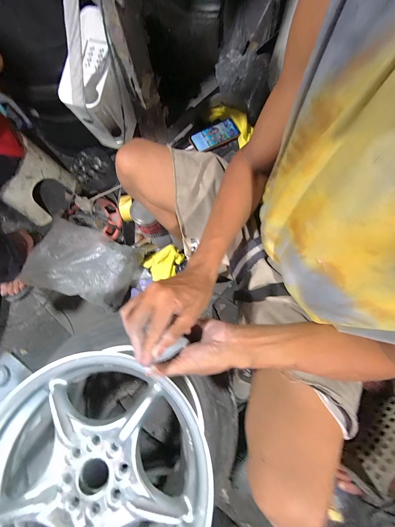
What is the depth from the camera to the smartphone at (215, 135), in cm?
66.6
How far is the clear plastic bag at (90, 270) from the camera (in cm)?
66.9
